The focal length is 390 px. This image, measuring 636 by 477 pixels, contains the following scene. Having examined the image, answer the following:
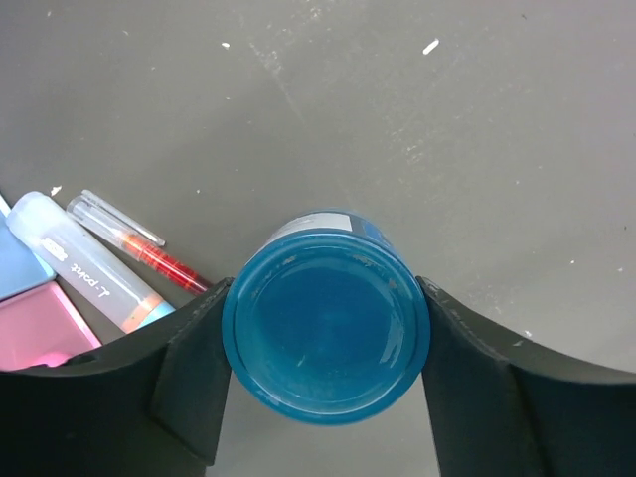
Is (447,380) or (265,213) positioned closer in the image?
(447,380)

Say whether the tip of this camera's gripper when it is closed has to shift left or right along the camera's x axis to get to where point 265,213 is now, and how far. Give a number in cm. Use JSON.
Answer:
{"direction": "left", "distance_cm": 2.8}

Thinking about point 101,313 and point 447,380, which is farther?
point 101,313

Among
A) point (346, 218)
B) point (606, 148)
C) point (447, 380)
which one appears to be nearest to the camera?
point (447, 380)

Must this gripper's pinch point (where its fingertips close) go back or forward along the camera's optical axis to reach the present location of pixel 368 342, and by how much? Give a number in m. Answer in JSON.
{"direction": "back", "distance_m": 0.026}

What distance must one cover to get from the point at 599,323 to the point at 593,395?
0.176 m

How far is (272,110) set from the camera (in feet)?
0.574

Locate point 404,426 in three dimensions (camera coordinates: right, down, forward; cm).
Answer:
(4.3, 9.7, 20.0)

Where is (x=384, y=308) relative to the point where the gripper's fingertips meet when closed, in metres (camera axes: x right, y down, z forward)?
(0.018, 0.002, -0.029)

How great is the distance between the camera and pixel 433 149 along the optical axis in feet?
0.577

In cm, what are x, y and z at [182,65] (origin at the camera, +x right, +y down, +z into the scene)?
(-6.3, -7.8, 17.2)

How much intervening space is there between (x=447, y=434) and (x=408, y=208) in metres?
0.102

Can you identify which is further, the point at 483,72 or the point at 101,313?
the point at 101,313

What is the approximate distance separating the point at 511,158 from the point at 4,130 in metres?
0.235

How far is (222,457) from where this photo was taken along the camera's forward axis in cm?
20.6

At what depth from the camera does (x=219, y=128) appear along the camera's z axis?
0.581ft

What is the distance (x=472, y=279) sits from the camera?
186 mm

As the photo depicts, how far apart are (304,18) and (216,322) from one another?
134 millimetres

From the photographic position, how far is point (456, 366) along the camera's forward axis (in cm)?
9.7

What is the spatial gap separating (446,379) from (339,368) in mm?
35

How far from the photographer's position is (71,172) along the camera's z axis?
182 millimetres

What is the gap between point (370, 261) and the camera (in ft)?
0.376

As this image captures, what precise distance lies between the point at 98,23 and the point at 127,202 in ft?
0.261

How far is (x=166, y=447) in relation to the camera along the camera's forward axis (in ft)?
0.271

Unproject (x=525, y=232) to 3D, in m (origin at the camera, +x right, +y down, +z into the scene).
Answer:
(0.095, -0.003, 0.181)

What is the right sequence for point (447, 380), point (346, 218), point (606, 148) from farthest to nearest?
point (606, 148) > point (346, 218) > point (447, 380)

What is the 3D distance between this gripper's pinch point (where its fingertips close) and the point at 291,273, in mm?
35
